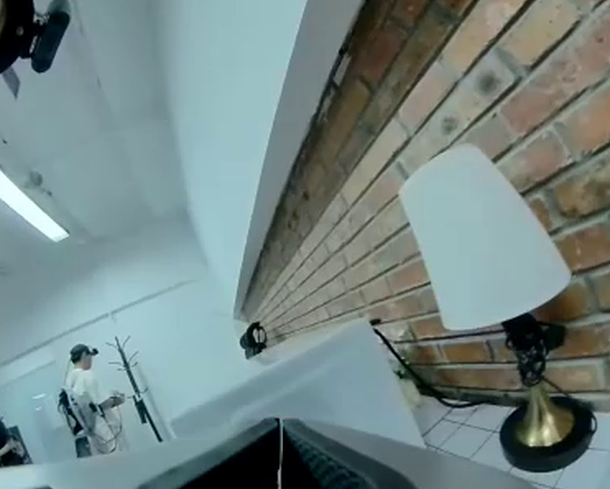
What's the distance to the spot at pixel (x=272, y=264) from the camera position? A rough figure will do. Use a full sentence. The spot at pixel (x=272, y=264) sits 1.3m from the camera.
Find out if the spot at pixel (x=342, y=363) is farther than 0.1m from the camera Yes
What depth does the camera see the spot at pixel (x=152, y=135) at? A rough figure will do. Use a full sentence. The camera is separated from the spot at pixel (x=152, y=135) by 2.0m.
